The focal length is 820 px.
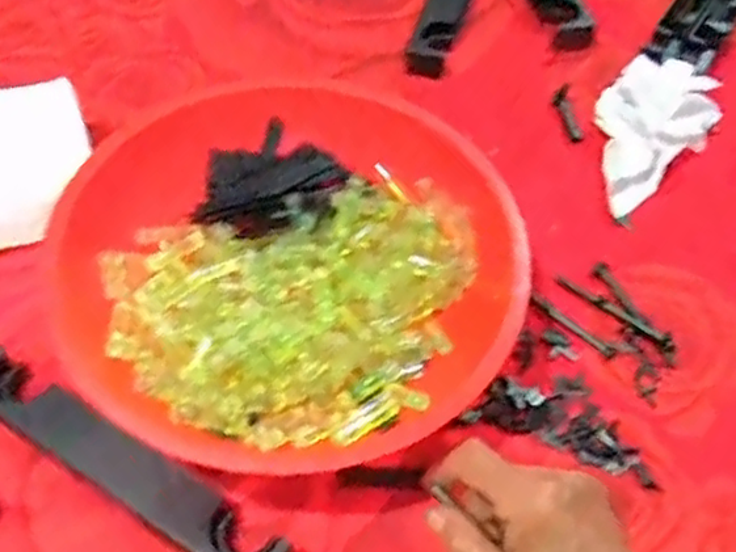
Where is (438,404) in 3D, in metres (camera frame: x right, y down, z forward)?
(0.035, 0.063, 0.404)

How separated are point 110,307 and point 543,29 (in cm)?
40.9

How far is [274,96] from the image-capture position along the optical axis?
1.686ft

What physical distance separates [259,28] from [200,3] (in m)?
0.051

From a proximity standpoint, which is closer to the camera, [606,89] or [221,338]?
[221,338]

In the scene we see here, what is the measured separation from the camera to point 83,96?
61.4 cm

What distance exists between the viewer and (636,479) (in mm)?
450

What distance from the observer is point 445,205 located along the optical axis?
0.495 metres

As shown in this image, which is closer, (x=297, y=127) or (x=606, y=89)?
(x=297, y=127)

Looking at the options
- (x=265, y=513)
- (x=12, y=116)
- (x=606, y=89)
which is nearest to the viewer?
(x=265, y=513)

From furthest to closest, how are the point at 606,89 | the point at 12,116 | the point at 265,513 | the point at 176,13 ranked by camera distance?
the point at 176,13
the point at 606,89
the point at 12,116
the point at 265,513

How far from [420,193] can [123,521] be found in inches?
9.81

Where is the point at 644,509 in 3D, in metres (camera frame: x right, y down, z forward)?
(0.148, 0.125, 0.443)

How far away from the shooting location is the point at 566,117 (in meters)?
0.604

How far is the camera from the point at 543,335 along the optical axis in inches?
19.55

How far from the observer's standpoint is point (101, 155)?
18.19 inches

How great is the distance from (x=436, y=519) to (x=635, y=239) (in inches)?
9.81

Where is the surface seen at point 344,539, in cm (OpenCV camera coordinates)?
(-1.2, 13.3, 42.0)

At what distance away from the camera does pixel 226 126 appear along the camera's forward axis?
20.34 inches

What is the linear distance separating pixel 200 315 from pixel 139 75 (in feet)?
0.832

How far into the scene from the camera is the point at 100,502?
416mm

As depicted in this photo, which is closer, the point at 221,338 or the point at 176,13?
the point at 221,338

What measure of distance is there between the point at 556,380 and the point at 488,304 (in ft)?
0.223
